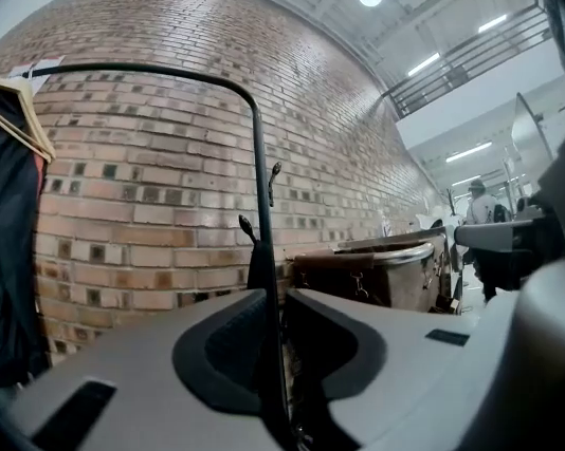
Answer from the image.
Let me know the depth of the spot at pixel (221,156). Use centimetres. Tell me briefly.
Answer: About 52.7 cm.
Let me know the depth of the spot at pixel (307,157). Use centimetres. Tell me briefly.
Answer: About 77.7 cm.
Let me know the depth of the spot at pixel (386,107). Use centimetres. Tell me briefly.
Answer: About 254.8 cm.
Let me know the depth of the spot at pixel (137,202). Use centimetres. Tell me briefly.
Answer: About 36.2 cm.
